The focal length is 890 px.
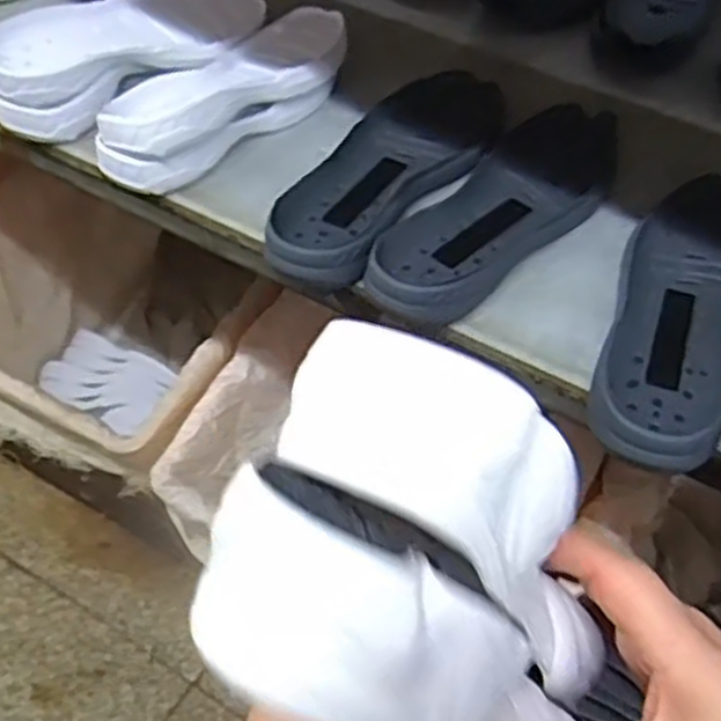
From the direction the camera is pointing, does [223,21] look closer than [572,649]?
No

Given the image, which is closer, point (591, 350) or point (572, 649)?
point (572, 649)

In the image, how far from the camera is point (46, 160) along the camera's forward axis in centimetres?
83.2

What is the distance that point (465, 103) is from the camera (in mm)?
799

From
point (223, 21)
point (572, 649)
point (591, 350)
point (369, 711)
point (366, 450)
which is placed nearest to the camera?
point (369, 711)

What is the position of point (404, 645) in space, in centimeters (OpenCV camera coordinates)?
(1.1, 6.8, 20.8)

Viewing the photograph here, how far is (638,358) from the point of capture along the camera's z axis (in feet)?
2.02

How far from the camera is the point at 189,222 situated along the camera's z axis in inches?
29.99

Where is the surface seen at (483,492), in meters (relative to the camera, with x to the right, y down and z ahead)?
(0.034, 0.036, 0.241)

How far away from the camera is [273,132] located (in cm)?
82.8

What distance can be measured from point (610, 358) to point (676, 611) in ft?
1.10

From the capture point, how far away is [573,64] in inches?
34.64

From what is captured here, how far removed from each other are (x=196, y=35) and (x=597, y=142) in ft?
1.29

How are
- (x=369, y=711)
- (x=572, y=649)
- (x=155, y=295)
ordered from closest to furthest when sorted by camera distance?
(x=369, y=711) → (x=572, y=649) → (x=155, y=295)

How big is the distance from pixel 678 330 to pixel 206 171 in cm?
41.5

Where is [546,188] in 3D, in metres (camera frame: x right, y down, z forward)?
(0.160, -0.147, 0.753)

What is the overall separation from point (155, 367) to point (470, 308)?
931mm

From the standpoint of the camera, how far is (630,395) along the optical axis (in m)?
0.59

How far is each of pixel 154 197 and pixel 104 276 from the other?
0.92 metres

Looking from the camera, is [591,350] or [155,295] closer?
[591,350]

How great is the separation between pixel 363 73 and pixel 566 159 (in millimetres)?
329

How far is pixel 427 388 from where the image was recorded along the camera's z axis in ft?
0.78

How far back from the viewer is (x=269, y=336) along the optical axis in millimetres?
1185
